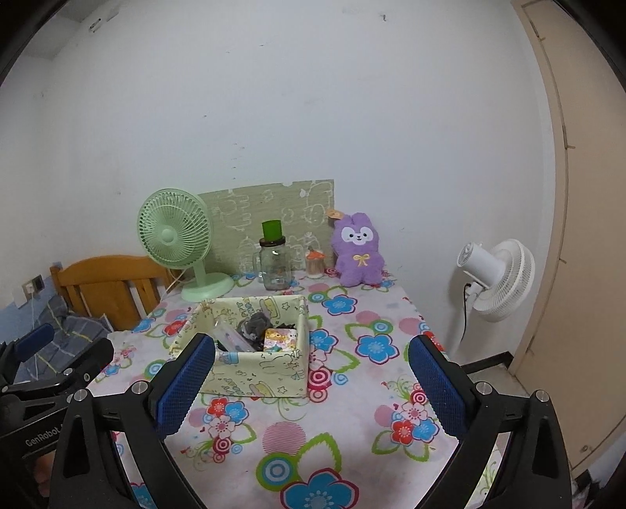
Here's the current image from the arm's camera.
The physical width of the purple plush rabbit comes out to 4.8 inches.
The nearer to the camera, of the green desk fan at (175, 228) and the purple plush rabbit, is the green desk fan.
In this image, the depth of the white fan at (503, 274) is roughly 23.0 inches.
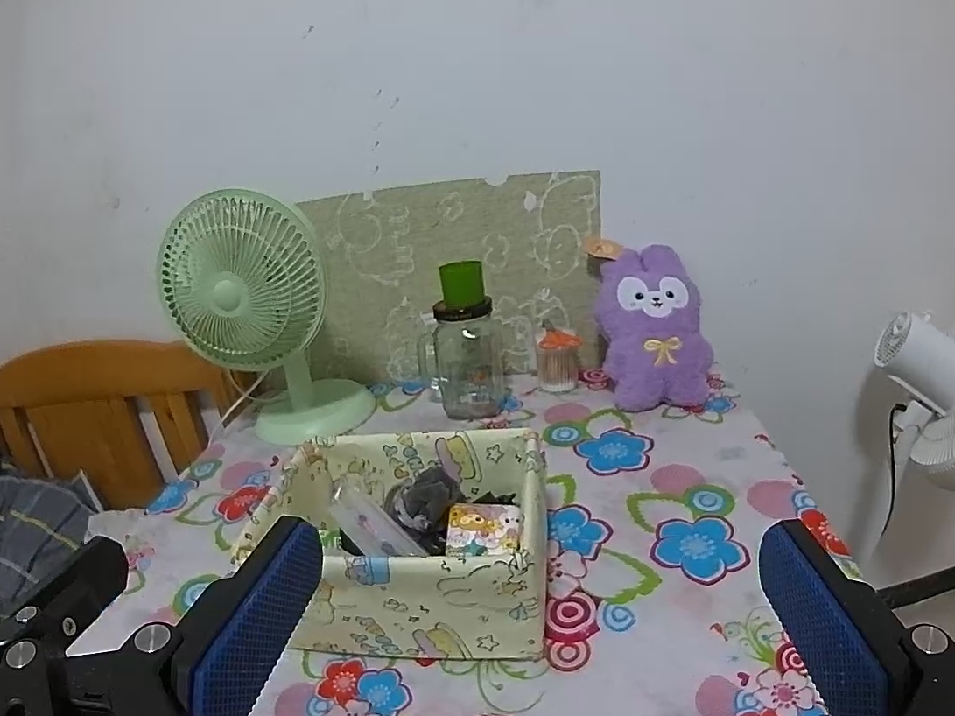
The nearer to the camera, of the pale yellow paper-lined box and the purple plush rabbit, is the pale yellow paper-lined box.
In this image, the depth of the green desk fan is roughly 19.8 inches.
